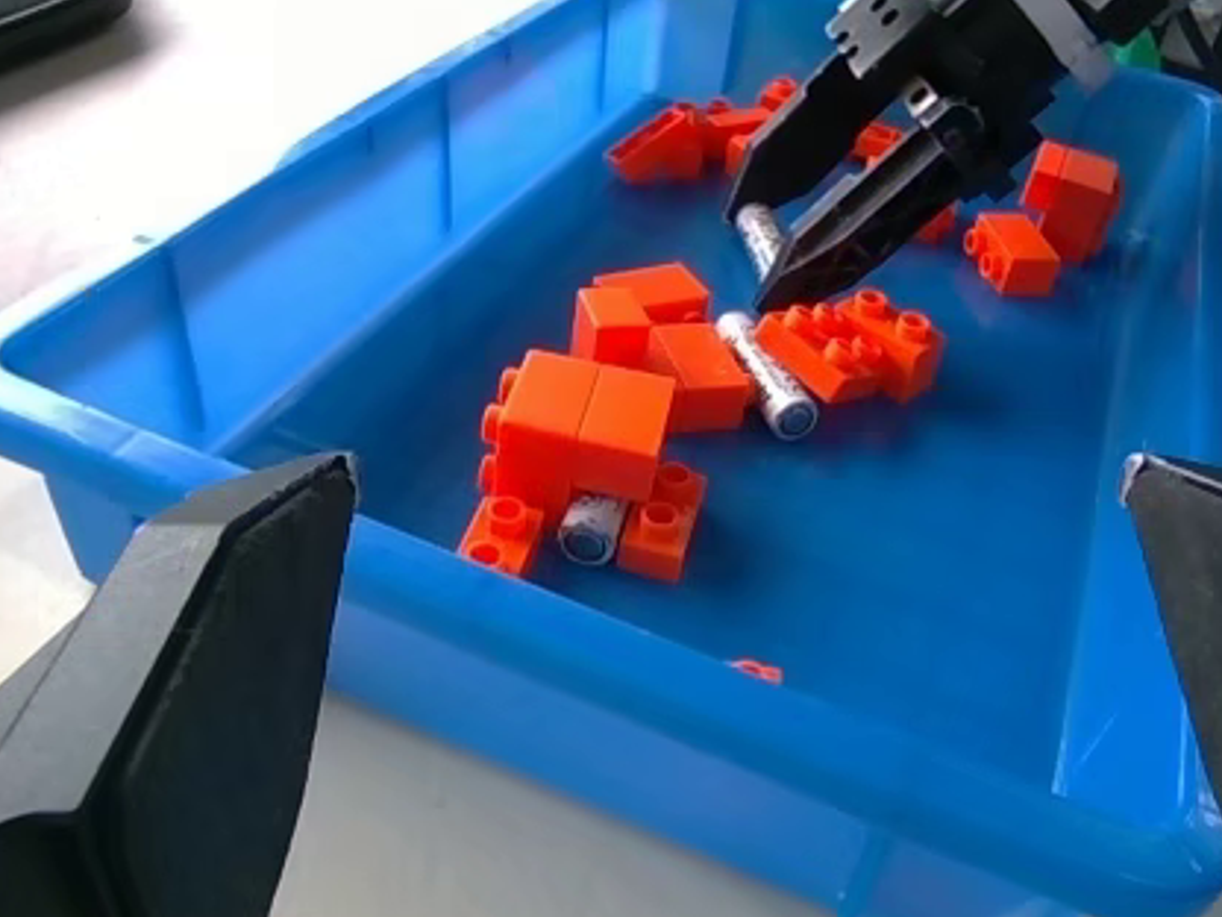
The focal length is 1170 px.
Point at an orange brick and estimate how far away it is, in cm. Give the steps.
Pixel: (685, 351)
Endpoints: (678, 325), (721, 431)
Apparent size = √((721 − 678)² + (431 − 325)²) = 114 px
Physical size ≈ 3.2 cm
Distance from the camera = focal length × physical size / apparent size = 1170 × 3.2 / 114 = 32.8 cm
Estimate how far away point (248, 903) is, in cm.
7.8
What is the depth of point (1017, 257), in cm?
37.9
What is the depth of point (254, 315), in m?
0.275
